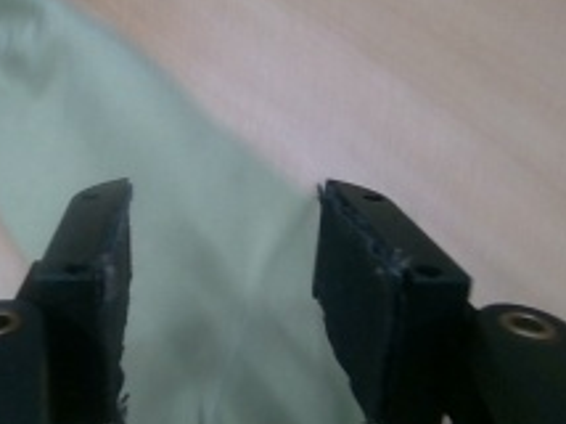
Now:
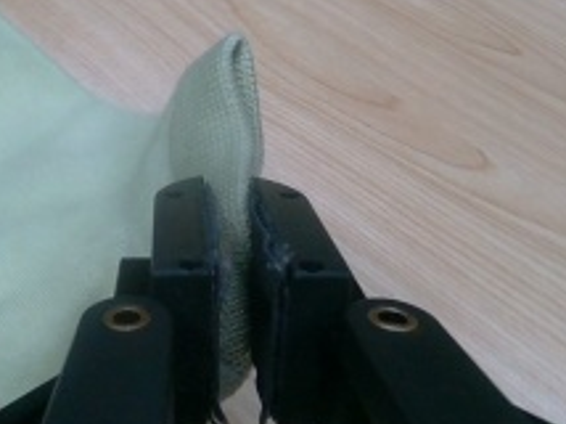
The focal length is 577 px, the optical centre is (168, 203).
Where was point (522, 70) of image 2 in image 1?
out of view
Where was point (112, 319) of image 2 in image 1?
on the gripper
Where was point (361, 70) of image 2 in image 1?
out of view
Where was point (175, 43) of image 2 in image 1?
out of view
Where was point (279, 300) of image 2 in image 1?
on the gripper
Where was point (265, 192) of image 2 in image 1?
on the gripper
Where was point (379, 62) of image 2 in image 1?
out of view
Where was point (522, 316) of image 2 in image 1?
out of view
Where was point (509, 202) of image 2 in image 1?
out of view
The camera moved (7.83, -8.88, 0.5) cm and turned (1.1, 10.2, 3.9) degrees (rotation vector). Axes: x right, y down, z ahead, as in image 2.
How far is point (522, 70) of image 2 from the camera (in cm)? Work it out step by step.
In image 1: out of view, so can't triangulate
Depth ~ 24.8 cm
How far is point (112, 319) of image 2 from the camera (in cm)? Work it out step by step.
In image 1: it moves with the camera, so can't triangulate
Depth ~ 7.2 cm
